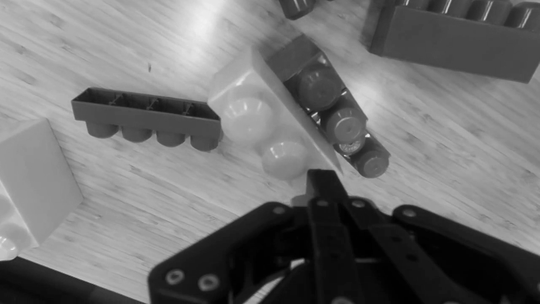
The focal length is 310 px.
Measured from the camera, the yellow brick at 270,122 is 16.6 cm away.
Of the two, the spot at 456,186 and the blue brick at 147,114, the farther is the spot at 456,186.
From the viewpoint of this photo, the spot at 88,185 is 34.8 cm away.
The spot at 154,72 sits 29.1 cm from the camera.
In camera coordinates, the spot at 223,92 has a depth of 16.6 cm.
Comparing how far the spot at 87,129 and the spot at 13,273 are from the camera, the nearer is the spot at 87,129.
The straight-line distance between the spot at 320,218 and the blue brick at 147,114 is 21.8 cm.
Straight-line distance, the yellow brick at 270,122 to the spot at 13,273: 80.0 cm.
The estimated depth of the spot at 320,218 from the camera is 11.6 cm.
